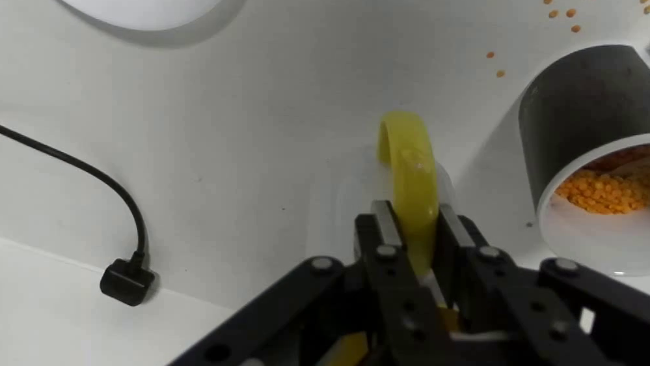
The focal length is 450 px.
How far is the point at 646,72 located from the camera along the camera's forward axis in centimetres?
22.9

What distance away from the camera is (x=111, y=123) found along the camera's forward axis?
0.386 metres

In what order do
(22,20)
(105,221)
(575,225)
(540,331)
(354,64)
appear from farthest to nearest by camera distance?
(105,221) > (22,20) > (354,64) > (575,225) > (540,331)

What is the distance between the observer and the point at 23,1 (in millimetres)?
328

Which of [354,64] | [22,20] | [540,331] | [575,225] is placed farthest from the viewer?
[22,20]

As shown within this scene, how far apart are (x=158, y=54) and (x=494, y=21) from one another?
0.235m

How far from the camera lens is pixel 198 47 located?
320 mm

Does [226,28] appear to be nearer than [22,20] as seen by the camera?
Yes

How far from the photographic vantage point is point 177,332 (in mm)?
506

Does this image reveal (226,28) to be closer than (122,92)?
Yes

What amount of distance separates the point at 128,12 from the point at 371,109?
17.9 centimetres

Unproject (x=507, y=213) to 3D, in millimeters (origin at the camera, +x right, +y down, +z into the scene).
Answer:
(146, 24, 356)

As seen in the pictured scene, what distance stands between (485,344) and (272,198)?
31.9 cm

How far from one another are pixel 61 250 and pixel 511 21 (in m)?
0.534

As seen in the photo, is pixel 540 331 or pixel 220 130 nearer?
pixel 540 331

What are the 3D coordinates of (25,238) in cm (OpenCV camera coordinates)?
(-35.9, 6.7, 53.4)

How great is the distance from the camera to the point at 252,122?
13.86 inches

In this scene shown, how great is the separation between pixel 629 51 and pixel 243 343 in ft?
0.884

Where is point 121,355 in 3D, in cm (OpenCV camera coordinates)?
(-21.7, 18.4, 47.8)

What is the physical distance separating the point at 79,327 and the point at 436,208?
0.478m

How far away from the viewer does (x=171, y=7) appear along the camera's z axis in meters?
0.292

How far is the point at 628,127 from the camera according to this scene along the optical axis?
195mm

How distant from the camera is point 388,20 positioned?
27.9 centimetres
